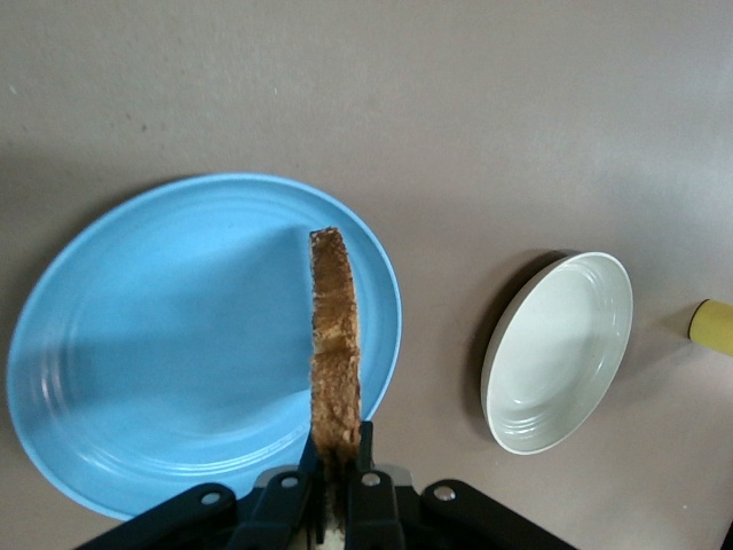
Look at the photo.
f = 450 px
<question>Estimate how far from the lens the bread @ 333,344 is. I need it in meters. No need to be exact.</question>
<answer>around 0.14 m</answer>
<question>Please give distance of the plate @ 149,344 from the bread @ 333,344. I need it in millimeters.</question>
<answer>around 132 mm</answer>
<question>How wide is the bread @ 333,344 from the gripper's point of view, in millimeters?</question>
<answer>around 15 mm</answer>
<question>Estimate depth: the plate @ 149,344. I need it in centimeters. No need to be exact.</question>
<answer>around 23 cm</answer>
